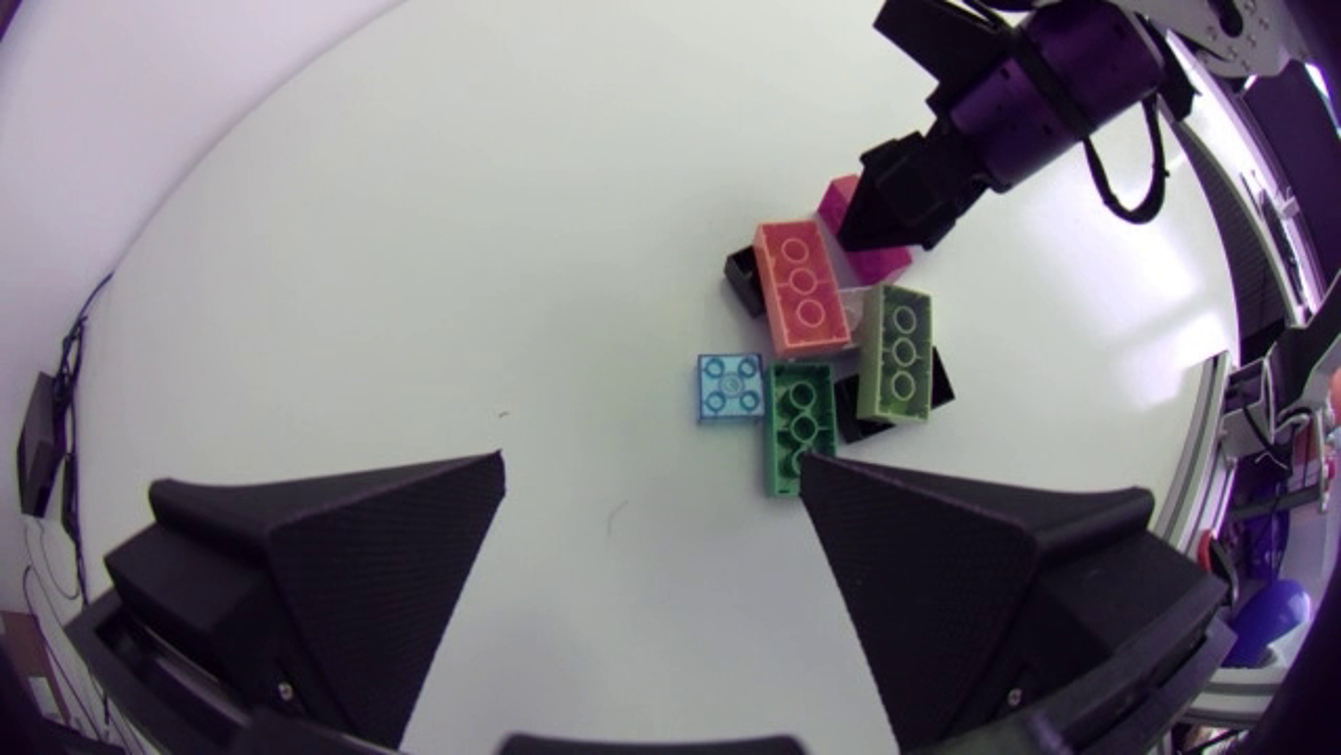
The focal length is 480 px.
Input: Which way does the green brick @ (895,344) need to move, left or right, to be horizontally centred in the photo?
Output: Left
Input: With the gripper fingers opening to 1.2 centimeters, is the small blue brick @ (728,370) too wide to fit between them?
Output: Yes
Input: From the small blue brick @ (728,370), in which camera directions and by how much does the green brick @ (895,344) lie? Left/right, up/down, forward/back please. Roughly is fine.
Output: Right by 8 centimeters, then up by 1 centimeter, then back by 2 centimeters
